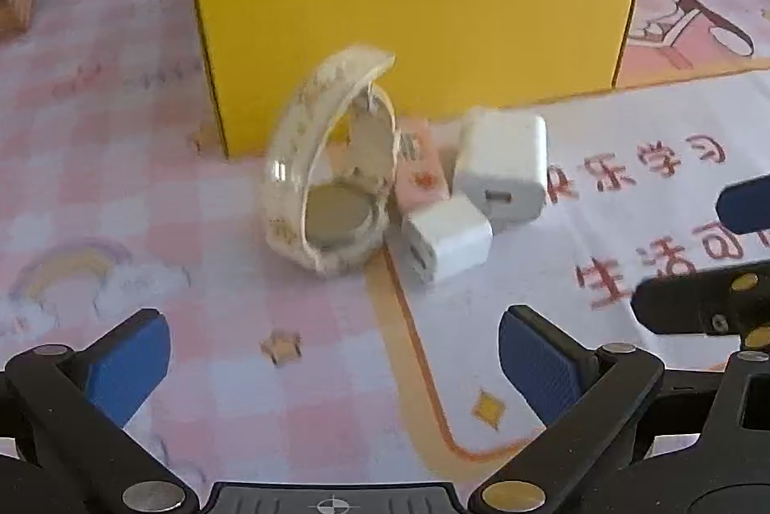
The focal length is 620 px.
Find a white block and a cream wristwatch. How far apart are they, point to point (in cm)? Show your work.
White block: at (450, 233), depth ≈ 24.8 cm
Cream wristwatch: at (331, 226), depth ≈ 26.4 cm
Gap across the image ≈ 4.9 cm
Depth gap = 26.4 - 24.8 = 1.6 cm
Straight-line distance = √(gap across the image² + depth gap²) = √(4.9² + 1.6²) = 5.2 cm
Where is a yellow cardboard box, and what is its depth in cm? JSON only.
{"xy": [505, 7], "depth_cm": 29.9}
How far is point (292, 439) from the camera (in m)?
0.210
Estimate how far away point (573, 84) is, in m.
0.347
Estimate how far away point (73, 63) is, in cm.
41.7
